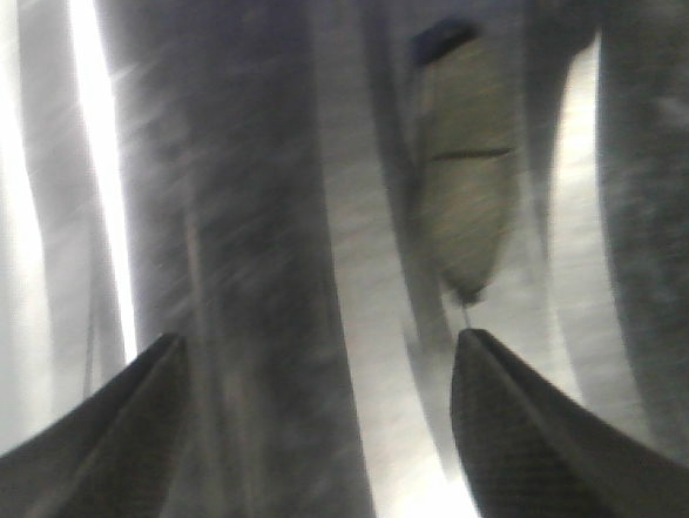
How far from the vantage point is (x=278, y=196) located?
24.3 centimetres

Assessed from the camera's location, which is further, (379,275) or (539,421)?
(379,275)

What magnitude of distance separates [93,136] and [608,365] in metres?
0.24

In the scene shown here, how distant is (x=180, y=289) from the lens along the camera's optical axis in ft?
0.77

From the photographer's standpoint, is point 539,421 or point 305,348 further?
point 305,348

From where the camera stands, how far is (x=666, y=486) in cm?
7.1

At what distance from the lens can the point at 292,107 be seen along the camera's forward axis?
244mm

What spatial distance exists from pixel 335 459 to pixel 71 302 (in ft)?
0.41

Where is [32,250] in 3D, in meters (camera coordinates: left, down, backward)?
(0.124, -0.003, -0.227)

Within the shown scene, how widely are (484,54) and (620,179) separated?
0.09 metres

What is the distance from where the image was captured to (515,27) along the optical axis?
0.860 ft

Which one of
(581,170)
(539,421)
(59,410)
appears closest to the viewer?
(539,421)

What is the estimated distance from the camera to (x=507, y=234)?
0.26 m

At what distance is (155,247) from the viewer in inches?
9.22

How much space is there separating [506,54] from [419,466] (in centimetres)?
18.5

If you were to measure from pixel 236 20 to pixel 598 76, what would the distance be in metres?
0.17

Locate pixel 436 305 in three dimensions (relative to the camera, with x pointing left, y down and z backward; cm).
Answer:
(-4.0, 2.0, -25.5)

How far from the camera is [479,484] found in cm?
11.0

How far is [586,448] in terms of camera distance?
0.08m

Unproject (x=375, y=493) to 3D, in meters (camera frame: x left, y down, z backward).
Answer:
(-0.013, 0.098, -0.250)

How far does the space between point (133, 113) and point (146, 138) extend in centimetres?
1.1

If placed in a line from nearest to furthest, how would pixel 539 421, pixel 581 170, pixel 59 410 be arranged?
pixel 539 421, pixel 59 410, pixel 581 170

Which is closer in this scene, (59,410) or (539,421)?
(539,421)
